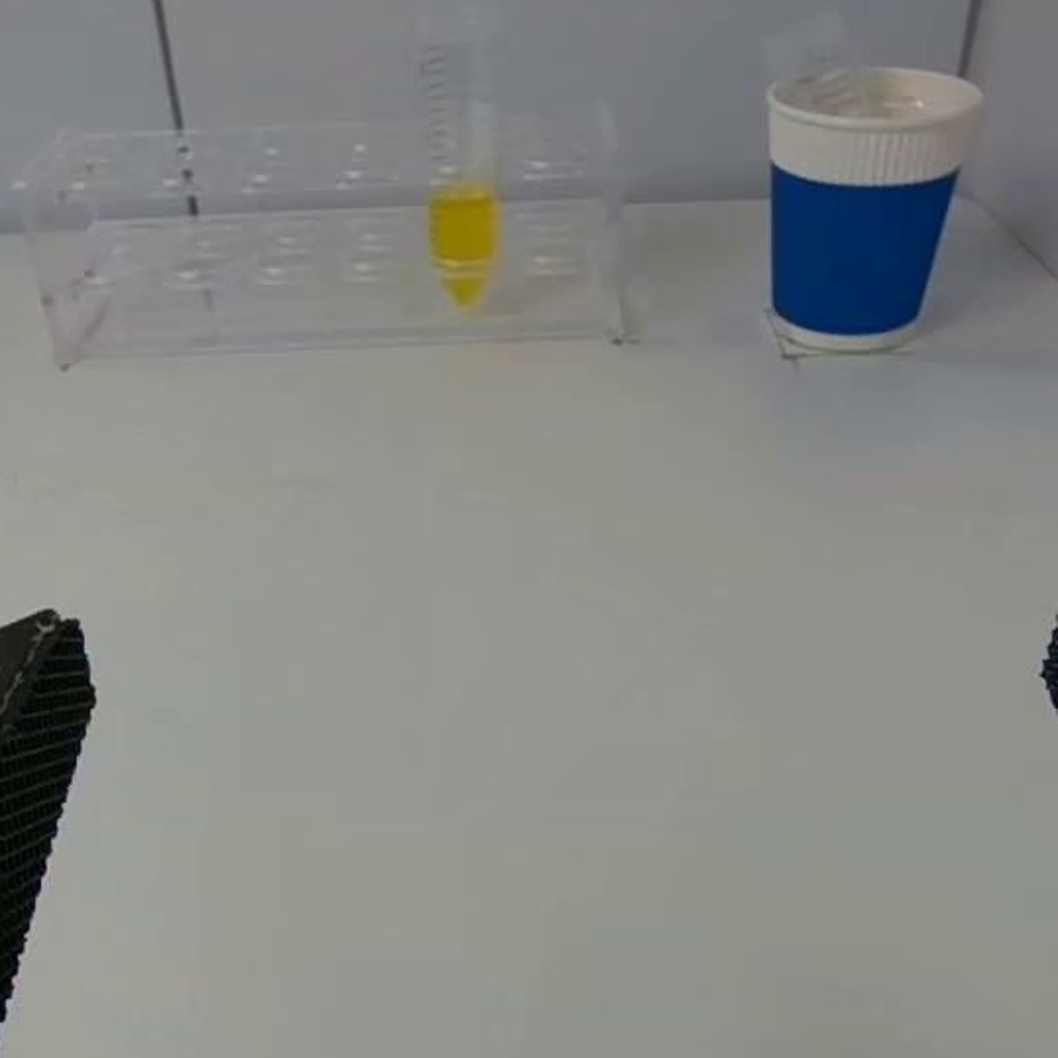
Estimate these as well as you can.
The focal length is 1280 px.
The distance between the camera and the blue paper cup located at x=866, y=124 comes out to 445 millimeters.
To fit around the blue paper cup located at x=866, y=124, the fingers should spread 64 millimeters.
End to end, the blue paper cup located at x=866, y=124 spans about 108 millimeters.
